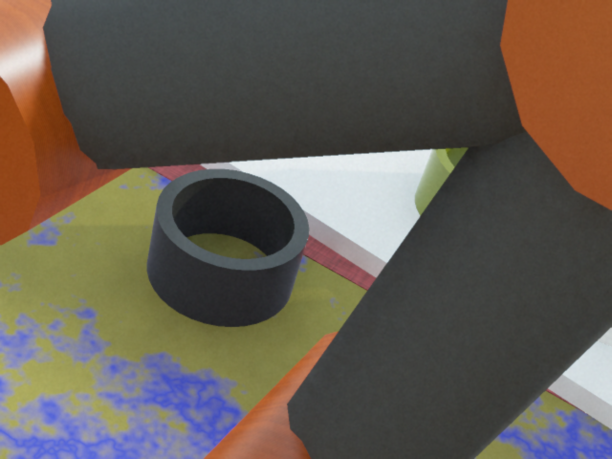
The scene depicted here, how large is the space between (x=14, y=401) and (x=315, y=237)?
0.785ft

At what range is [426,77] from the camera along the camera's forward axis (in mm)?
231

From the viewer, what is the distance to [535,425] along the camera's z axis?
0.571 m

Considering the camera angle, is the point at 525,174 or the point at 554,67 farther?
the point at 525,174

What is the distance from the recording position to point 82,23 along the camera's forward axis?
0.293 m

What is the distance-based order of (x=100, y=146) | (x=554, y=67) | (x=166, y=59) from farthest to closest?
(x=100, y=146), (x=166, y=59), (x=554, y=67)

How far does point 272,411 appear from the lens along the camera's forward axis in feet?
1.161

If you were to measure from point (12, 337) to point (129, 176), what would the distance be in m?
0.169

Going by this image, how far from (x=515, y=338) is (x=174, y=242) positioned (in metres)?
0.319

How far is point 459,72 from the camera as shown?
22.6cm

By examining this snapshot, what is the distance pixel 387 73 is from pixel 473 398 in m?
0.103

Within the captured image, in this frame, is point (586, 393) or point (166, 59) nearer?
point (166, 59)

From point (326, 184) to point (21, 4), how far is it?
390 millimetres

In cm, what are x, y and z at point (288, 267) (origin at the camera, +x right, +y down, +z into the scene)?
(-1.1, 2.3, 56.4)

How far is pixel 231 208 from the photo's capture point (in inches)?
24.54

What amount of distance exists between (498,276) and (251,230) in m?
0.390

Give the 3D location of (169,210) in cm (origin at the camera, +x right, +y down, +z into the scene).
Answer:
(-8.2, -1.1, 56.9)

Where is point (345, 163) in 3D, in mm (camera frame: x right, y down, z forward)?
(30, -49, 704)

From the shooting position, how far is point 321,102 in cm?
25.1

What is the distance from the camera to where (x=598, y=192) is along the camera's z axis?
0.209 metres

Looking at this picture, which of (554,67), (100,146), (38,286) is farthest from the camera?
(38,286)

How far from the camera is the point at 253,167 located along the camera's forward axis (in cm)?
67.4
